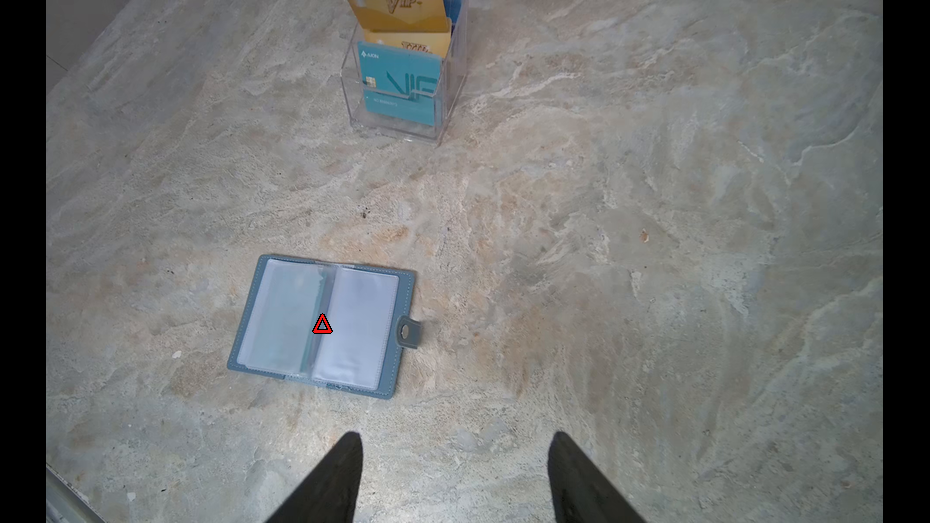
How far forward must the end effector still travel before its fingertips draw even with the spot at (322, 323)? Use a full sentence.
Along where the gripper points, the separation between its tips and the spot at (322, 323) is 6.1 in.
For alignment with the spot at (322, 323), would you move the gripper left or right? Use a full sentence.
The spot at (322, 323) is positioned to the gripper's left.
